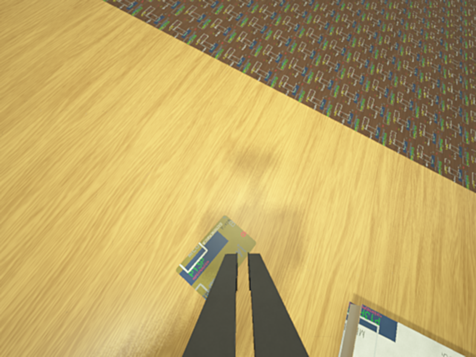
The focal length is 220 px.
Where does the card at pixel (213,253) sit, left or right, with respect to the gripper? left
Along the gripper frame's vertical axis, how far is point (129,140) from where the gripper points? up by 2.2 cm
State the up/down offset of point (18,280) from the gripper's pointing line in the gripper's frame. down by 8.9 cm
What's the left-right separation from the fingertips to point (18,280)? left by 21.9 cm
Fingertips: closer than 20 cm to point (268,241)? yes
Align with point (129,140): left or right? left
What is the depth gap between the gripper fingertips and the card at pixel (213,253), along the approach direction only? around 11.2 cm
